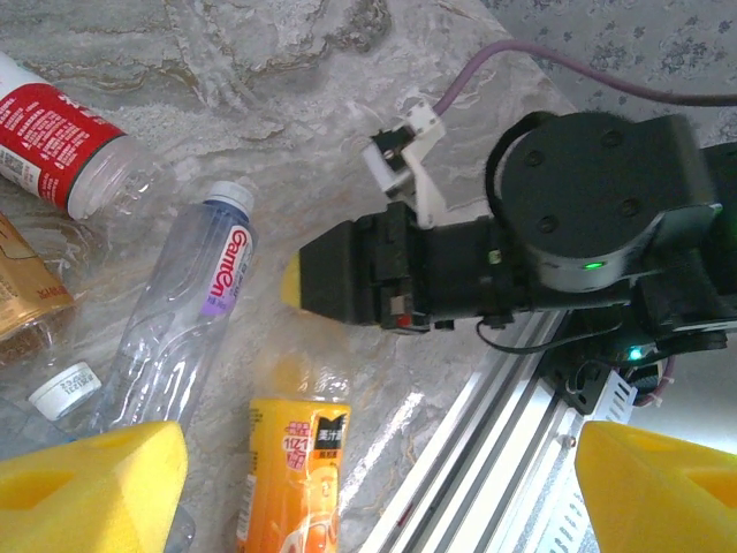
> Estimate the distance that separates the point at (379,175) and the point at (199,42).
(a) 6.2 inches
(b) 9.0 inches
b
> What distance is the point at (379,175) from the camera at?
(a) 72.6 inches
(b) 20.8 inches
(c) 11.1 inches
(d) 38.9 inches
c
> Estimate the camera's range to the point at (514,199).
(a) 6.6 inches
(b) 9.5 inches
a
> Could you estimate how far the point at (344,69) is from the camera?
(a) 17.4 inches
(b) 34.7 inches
a
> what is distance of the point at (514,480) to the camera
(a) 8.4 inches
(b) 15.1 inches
b
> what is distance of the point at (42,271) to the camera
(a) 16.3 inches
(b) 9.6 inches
b
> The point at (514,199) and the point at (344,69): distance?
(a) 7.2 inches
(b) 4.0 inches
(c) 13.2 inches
c
